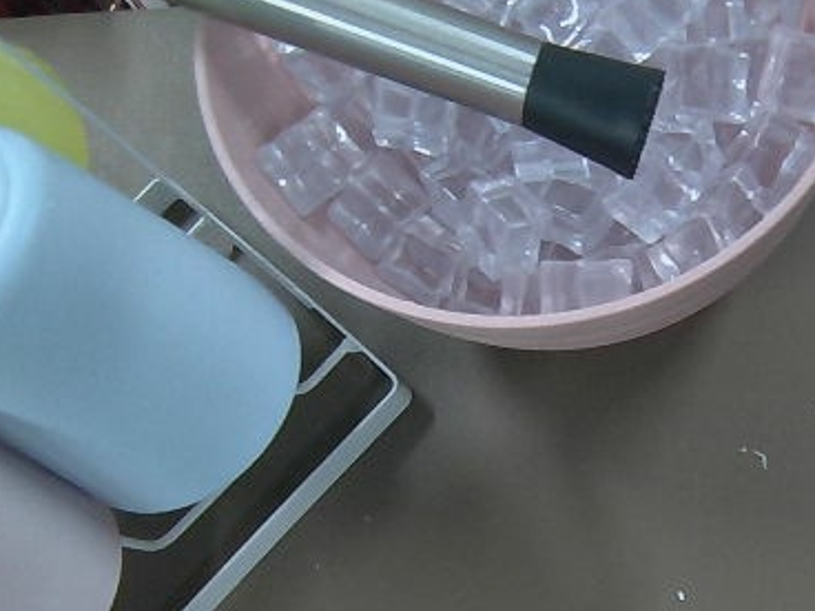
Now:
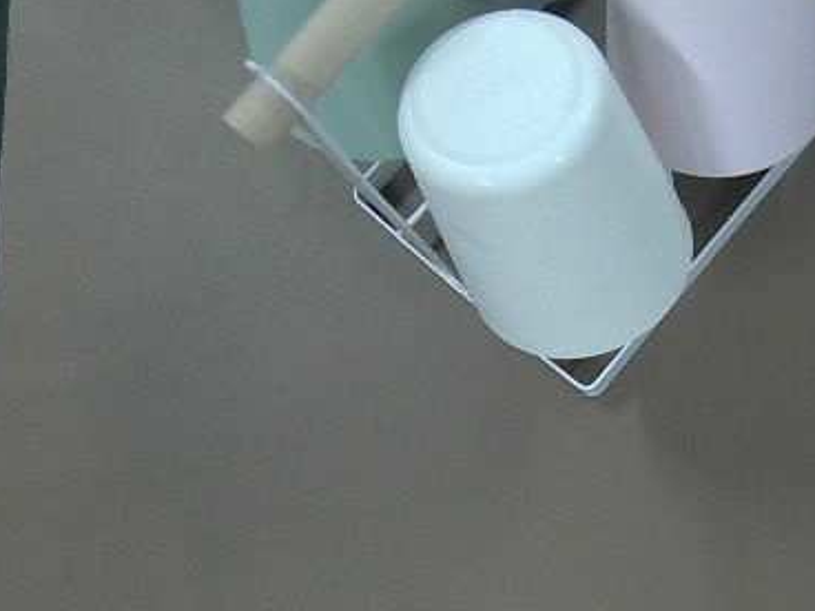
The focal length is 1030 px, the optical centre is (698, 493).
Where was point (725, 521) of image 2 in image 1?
out of view
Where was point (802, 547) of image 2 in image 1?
out of view
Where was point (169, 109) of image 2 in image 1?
out of view
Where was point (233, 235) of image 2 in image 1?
out of view
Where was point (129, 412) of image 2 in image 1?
out of view
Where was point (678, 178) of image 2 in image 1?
out of view
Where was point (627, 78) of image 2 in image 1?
out of view
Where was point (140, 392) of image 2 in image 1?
out of view
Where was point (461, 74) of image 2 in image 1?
out of view
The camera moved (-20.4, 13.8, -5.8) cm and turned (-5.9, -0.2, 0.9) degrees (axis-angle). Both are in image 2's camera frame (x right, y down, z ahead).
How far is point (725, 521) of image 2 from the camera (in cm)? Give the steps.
In image 1: out of view, so can't triangulate
Estimated depth ≈ 40.8 cm
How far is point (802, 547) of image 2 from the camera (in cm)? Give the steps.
In image 1: out of view, so can't triangulate
Estimated depth ≈ 40.5 cm
